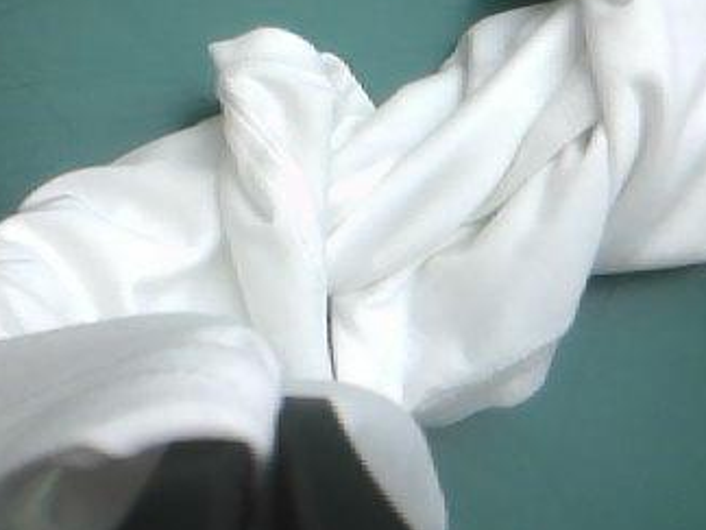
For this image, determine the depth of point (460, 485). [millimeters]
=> Estimated at 330 mm.
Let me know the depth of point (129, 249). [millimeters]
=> 270 mm.
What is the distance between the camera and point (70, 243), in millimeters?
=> 266 mm, roughly.
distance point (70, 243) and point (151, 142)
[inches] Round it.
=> Roughly 3 in in a straight line.
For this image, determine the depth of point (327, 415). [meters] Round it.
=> It's 0.11 m away.
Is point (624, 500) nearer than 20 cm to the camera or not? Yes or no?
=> No
